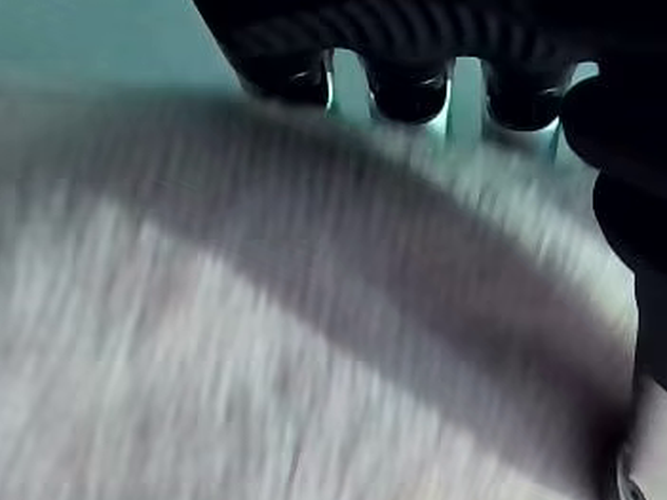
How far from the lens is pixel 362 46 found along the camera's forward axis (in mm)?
84

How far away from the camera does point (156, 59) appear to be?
0.494ft

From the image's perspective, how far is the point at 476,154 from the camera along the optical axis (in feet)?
0.406

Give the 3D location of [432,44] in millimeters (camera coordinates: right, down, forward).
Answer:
(13, -26, 76)

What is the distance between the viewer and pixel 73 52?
14.7 centimetres

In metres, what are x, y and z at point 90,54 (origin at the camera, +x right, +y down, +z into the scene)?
(-0.051, -0.041, 0.147)

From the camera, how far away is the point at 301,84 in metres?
0.131

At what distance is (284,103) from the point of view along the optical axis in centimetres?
13.9

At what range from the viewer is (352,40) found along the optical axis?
0.271ft

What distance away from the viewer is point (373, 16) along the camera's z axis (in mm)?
74

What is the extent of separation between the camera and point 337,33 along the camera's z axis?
3.27 inches

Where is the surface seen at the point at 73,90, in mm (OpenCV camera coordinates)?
(-56, -34, 150)
